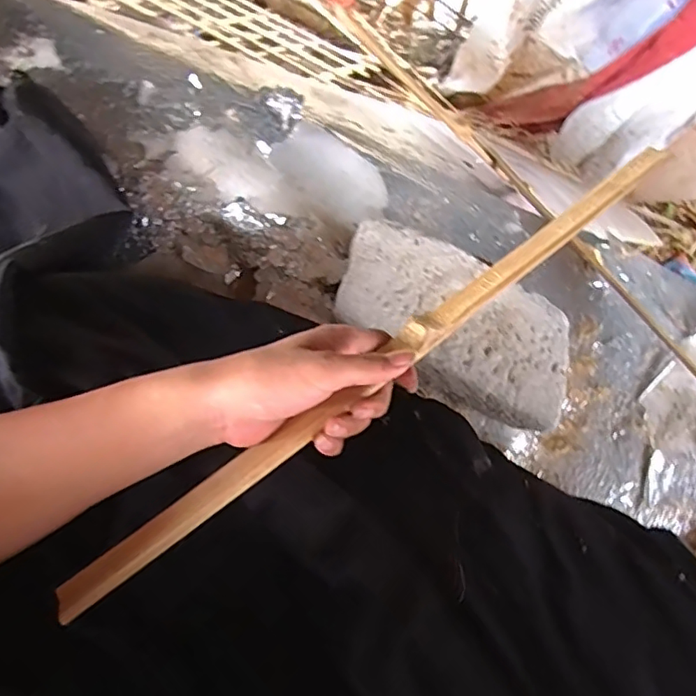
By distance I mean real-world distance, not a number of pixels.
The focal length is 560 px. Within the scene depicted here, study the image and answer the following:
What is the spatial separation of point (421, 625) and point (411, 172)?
0.492m

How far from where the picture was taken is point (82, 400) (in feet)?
1.114

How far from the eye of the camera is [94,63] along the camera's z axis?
664mm

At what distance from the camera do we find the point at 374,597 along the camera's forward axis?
0.376 meters

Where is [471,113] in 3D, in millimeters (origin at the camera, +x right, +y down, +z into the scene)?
(271, -514, 1229)

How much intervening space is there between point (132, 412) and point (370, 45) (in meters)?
1.286

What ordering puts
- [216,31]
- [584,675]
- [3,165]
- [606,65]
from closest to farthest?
[584,675] < [3,165] < [606,65] < [216,31]

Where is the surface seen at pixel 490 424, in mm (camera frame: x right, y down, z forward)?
(147, 79, 580)

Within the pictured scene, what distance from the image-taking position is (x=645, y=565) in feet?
1.174

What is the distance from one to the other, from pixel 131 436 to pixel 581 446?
17.28 inches

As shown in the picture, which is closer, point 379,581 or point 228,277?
point 379,581

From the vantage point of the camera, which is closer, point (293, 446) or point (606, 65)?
point (293, 446)

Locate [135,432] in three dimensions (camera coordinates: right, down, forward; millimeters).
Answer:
(-126, 50, 333)

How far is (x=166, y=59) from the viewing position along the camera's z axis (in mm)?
686

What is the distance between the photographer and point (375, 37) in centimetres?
135.3

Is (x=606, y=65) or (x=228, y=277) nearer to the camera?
(x=228, y=277)

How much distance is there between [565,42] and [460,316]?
87.7cm

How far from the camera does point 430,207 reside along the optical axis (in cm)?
64.1

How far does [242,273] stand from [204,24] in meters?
0.953

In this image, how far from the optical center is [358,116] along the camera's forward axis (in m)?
0.817

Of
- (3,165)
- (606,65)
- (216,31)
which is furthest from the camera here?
(216,31)

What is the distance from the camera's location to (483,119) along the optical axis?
122.1 cm

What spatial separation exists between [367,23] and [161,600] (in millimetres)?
1404
